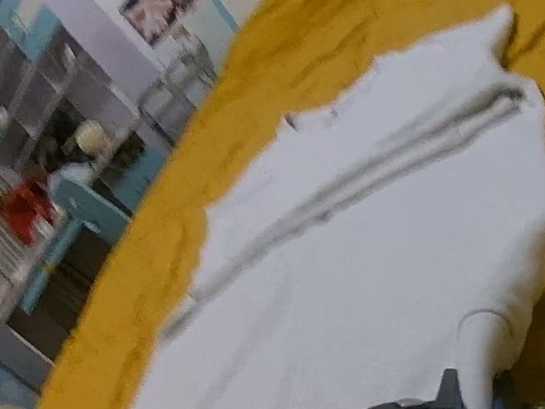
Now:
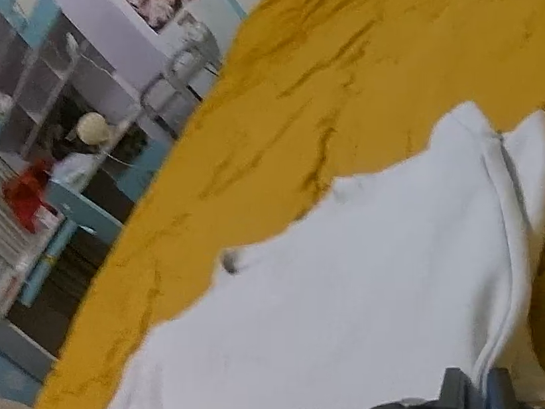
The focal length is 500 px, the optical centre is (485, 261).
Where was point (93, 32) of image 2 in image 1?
[90, 45]
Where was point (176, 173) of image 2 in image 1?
[185, 162]
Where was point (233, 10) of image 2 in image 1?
[226, 22]
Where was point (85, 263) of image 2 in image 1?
[81, 276]
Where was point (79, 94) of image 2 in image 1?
[74, 108]
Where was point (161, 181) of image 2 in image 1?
[169, 172]
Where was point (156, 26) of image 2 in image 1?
[151, 40]
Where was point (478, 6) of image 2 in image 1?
out of view
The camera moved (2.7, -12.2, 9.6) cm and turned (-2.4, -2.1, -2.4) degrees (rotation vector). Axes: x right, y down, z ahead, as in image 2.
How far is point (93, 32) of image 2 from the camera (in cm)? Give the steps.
Match in image 1: (90, 45)
Lens distortion: too large to triangulate
Depth ≈ 157.8 cm
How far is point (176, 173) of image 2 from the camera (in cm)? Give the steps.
Match in image 1: (185, 162)
Lens distortion: too large to triangulate
Depth ≈ 106.1 cm
